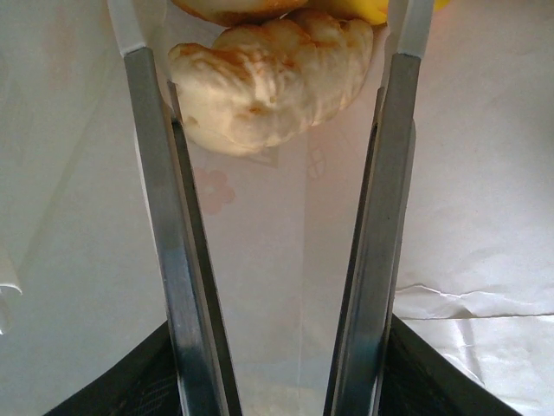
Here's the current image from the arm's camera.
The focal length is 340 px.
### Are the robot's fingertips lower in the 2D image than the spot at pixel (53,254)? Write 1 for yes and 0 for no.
1.

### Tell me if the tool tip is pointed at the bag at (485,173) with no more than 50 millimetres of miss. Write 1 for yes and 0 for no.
0

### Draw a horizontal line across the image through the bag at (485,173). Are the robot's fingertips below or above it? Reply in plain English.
The robot's fingertips appear below the bag at (485,173) in the image.

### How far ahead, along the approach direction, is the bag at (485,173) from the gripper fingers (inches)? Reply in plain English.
The approach-axis offset between the TCP and the bag at (485,173) is 3.5 inches.

